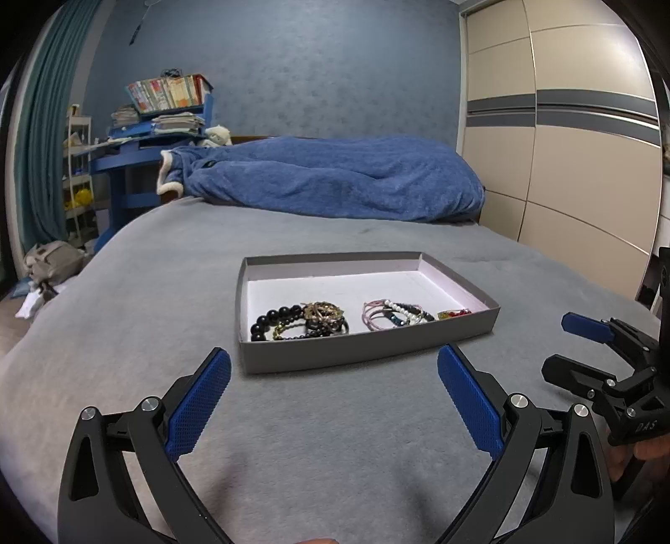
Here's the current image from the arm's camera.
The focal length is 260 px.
The spot at pixel (457, 144) is at a depth of 1.80 m.
Looking at the spot at pixel (463, 425) and the spot at pixel (399, 227), what sits nearer the lens is the spot at pixel (463, 425).
In this image, the depth of the spot at pixel (133, 197) is roughly 1.27 m.
The distance from the camera to the spot at pixel (402, 75) is 1.47 m.
From where the picture was taken, the spot at pixel (485, 407) is about 0.07 m away.
The distance from the spot at pixel (457, 144) to the spot at pixel (399, 227) is 1.61 m.
